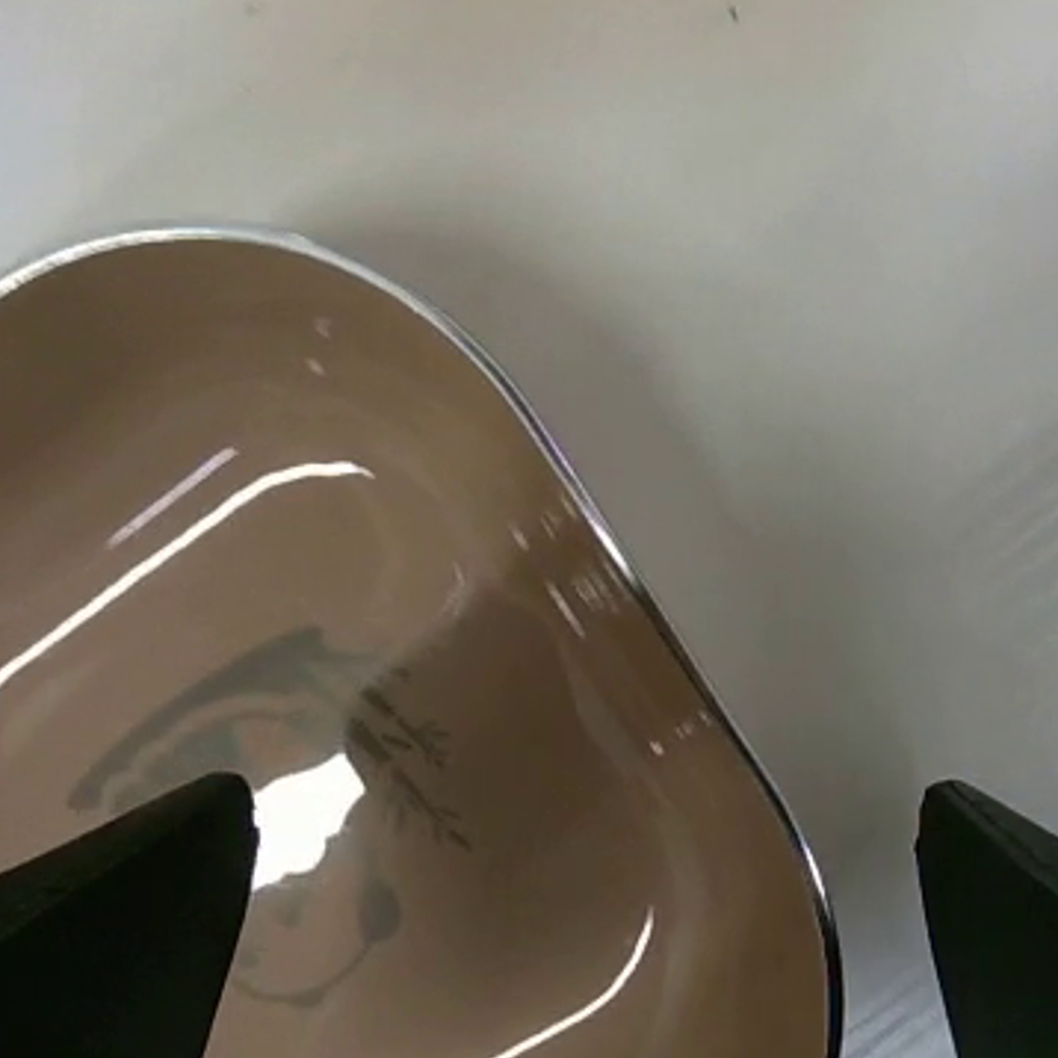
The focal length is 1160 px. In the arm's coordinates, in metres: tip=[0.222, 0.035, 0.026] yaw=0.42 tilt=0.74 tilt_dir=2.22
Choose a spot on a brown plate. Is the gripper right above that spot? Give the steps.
Brown plate: pixel (453, 698)
Going straight down, the gripper lands at: (609, 776)
Gap right in the picture ≈ -0.023 m
Gap up in the picture ≈ 0.010 m
Picture right, in the arm's axes = (cos(yaw), sin(yaw)) = (cos(0.42), sin(0.42)) = (0.913, 0.408)
Picture up, in the arm's axes = (-sin(yaw), cos(yaw)) = (-0.408, 0.913)
Move = gap right × picture right + gap up × picture up = -0.023 × (0.913, 0.408) + 0.010 × (-0.408, 0.913) = (-0.025, 0.000) m
Target = tip + move = (0.222, 0.035) + (-0.025, 0.000) = (0.197, 0.035) m
Length of the move = √((-0.025)² + 0.000²) = 0.025 m
Lined up (within 0.02 m)? 0.025 ≥ 0.02, so no
